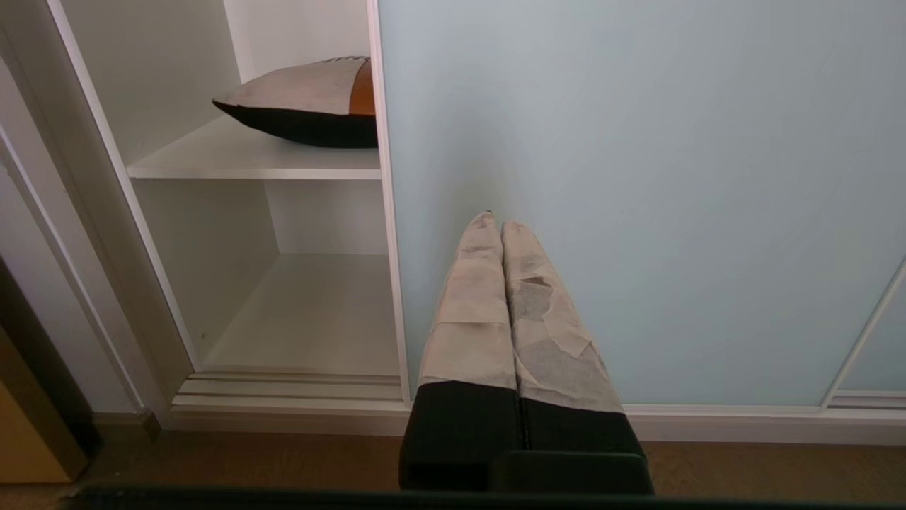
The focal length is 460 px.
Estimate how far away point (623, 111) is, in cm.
61.2
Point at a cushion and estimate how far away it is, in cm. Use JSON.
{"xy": [306, 103], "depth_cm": 72.8}
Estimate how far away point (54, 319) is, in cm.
68.8
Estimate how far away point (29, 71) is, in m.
0.581
